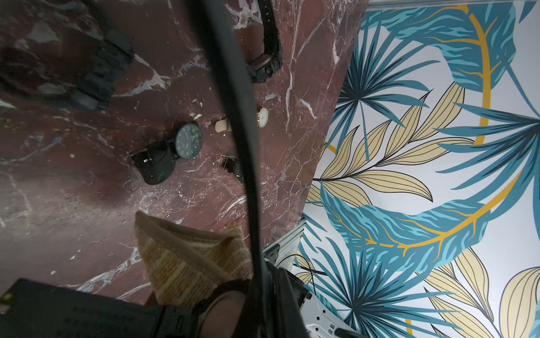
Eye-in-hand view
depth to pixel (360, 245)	66.3 centimeters
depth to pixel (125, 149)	18.2 centimeters
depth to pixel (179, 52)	19.3 centimeters
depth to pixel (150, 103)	18.7 centimeters
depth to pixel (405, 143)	57.5 centimeters
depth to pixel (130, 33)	15.8 centimeters
